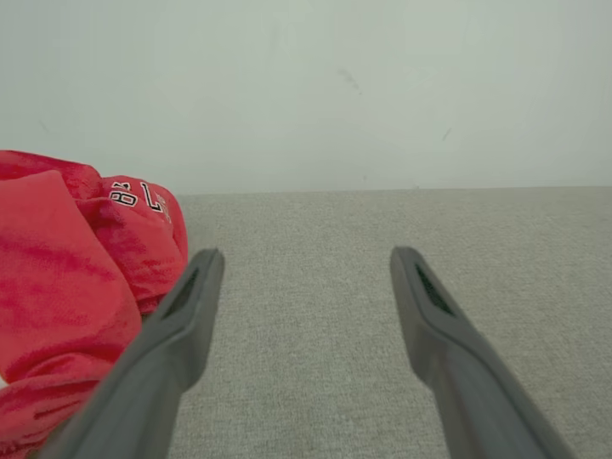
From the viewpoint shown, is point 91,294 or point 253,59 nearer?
point 91,294

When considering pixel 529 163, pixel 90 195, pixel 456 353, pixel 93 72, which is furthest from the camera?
pixel 529 163

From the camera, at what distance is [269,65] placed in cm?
53.3

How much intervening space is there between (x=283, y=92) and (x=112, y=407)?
536mm

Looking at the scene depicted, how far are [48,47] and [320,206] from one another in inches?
15.98

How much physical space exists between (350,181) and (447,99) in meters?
0.183

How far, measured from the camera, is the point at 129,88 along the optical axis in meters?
0.524

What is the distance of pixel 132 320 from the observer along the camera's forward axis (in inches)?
7.88

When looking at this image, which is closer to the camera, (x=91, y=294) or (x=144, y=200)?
(x=91, y=294)

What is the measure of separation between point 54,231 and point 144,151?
1.342ft

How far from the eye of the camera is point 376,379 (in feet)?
0.702

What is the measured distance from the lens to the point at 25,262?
19.6 cm

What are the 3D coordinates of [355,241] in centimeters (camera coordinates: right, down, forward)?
(3.6, 0.9, 30.9)

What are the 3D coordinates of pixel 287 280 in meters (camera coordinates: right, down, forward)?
(-0.012, 0.032, 0.272)

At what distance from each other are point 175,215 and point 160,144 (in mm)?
322

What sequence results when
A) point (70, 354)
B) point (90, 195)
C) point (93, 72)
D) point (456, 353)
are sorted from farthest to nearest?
point (93, 72), point (90, 195), point (70, 354), point (456, 353)

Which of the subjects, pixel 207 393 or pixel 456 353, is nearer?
pixel 456 353

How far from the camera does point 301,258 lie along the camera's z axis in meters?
0.291

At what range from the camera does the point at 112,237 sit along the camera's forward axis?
22.7 cm

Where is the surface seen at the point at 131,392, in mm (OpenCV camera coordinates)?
(-27, 26, 67)

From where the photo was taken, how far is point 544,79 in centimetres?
60.1

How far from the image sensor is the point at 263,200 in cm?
37.0

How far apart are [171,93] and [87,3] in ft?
0.452
